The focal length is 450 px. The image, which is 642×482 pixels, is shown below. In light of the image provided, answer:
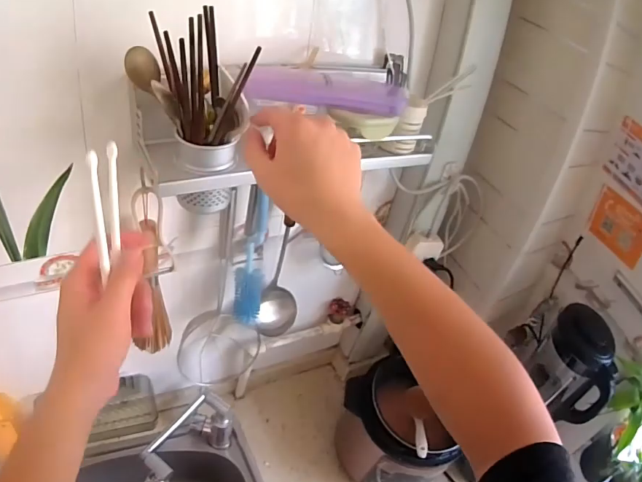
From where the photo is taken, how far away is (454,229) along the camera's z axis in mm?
907

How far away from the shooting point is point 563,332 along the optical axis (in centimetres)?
76.8

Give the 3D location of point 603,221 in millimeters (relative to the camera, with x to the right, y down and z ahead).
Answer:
(622, -49, 829)

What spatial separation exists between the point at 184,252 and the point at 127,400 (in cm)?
39.3

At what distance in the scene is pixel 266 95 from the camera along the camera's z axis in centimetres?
49.2

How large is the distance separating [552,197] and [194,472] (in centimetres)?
96.3

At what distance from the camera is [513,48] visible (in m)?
0.783

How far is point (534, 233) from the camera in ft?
2.693

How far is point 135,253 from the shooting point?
1.107 feet

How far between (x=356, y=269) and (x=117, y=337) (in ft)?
0.658

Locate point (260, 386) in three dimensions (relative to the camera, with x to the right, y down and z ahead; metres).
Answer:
(-0.136, 0.346, 1.035)

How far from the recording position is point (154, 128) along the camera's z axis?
1.572 ft

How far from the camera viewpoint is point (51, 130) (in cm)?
46.1

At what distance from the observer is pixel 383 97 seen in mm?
579

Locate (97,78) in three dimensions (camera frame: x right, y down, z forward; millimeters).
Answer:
(-251, -198, 460)

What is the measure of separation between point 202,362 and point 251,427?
0.780 ft
